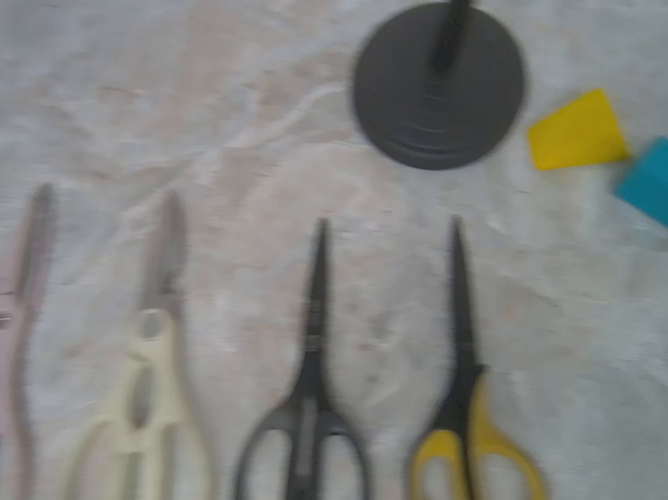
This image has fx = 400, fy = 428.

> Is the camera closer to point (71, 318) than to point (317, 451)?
no
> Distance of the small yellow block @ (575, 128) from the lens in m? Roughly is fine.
0.26 metres
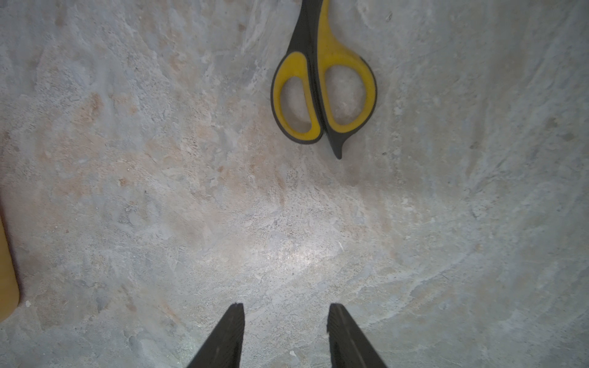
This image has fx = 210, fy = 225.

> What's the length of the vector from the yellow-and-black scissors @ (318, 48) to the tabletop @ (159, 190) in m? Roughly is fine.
0.16 metres
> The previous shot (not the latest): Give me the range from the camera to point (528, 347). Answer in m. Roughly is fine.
0.22 metres
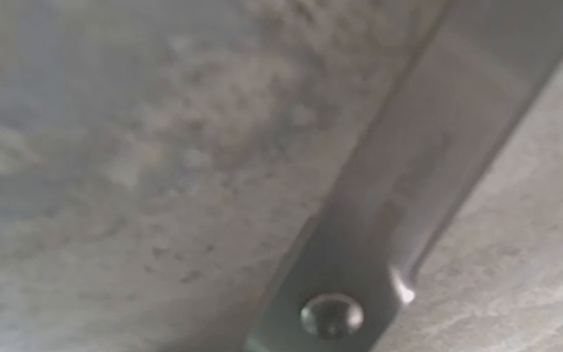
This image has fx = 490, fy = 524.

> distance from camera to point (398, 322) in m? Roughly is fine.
0.08 metres
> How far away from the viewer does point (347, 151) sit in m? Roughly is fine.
0.05 metres
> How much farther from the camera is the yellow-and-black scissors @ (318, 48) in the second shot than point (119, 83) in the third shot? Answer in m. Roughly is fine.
0.09 metres
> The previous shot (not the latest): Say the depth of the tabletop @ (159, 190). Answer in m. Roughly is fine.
0.18 metres
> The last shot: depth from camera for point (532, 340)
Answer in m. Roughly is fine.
0.11 metres
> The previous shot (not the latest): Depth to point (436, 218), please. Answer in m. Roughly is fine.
0.15 metres
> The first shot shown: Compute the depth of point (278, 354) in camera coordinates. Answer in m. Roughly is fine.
0.23 metres
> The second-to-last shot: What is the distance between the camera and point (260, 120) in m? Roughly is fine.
0.15 metres
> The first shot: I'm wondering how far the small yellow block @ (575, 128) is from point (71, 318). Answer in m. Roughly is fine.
0.33 metres
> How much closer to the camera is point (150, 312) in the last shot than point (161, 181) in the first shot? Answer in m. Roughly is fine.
0.22 metres
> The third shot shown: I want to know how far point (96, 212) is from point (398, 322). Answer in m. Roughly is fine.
0.05 metres
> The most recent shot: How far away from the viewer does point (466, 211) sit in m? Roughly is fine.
0.06 metres
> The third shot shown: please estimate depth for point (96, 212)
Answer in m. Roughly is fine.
0.05 metres
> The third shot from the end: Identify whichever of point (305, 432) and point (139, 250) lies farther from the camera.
point (139, 250)
